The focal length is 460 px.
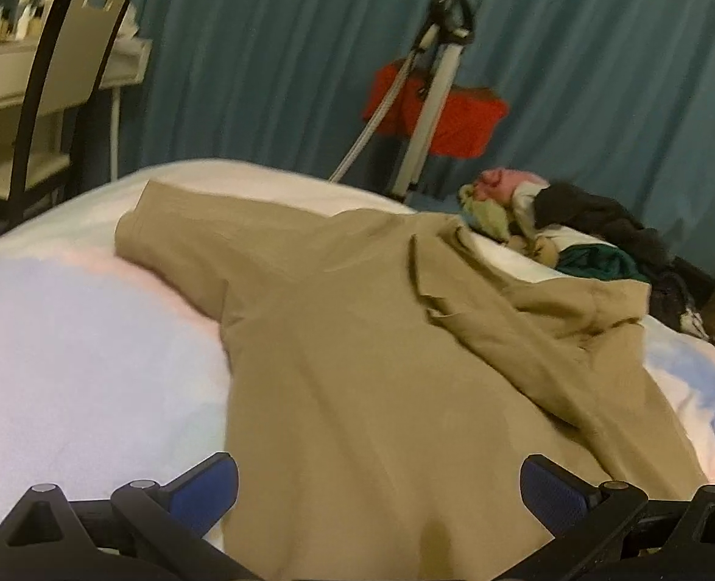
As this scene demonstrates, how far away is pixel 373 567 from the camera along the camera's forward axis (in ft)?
0.52

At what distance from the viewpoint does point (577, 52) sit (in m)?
1.16

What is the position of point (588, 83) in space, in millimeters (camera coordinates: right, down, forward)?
(713, -683, 1190)

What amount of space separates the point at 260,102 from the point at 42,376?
1.49 m

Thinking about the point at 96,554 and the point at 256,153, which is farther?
the point at 256,153

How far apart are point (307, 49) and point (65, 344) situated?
144.7 centimetres

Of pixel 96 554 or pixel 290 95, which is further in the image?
pixel 290 95

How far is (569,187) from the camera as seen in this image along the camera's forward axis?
1032 millimetres

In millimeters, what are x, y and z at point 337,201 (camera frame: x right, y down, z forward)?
(-23, -102, 506)

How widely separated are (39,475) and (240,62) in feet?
5.24

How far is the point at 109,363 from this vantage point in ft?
0.73

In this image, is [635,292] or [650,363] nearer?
[635,292]

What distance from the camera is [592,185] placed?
1320 millimetres

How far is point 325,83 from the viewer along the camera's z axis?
4.667 feet

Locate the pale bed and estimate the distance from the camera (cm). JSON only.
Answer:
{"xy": [41, 364], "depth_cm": 20.2}

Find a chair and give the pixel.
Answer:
(53, 108)

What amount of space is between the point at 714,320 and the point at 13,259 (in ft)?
5.29

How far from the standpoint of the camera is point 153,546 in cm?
6.4

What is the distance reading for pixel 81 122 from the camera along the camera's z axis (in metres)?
1.12

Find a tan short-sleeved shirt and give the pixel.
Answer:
(376,364)
